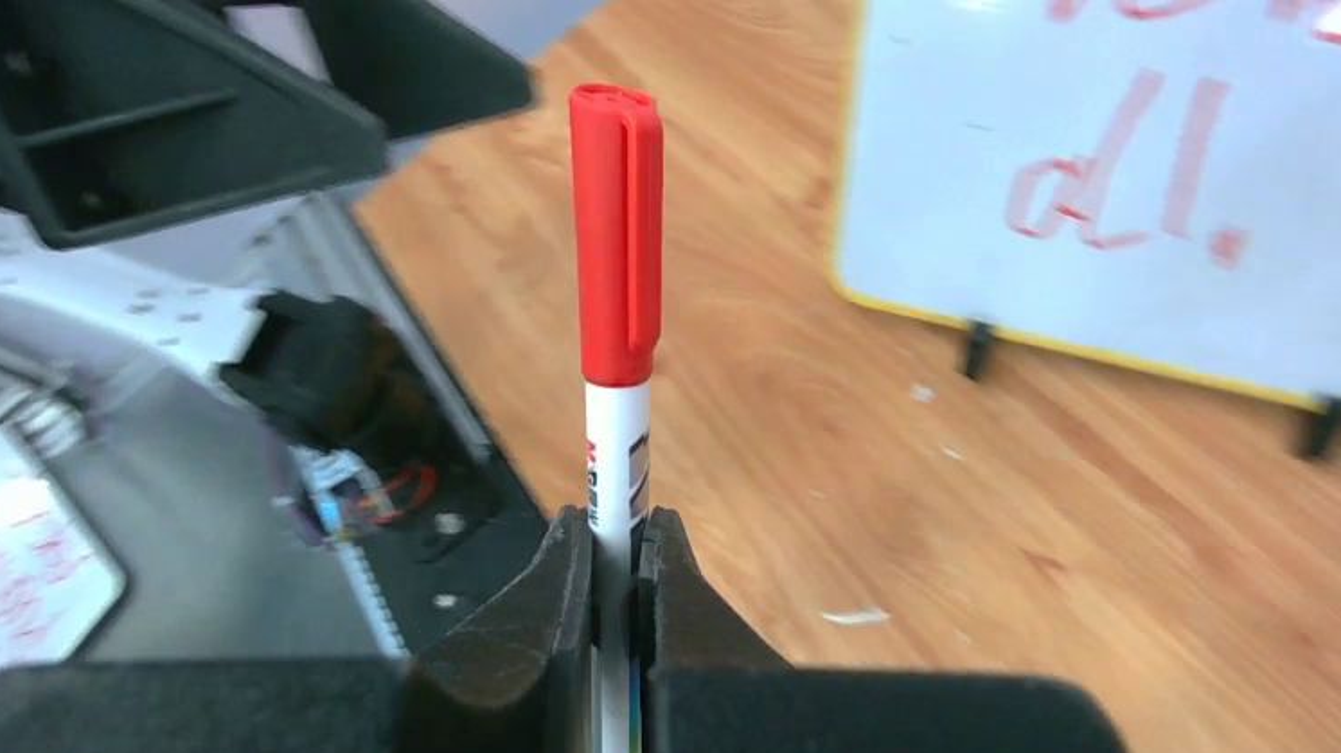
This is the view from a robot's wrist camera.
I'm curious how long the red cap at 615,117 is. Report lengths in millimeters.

42

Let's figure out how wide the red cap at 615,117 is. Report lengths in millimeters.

12

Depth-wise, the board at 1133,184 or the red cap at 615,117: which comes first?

red cap

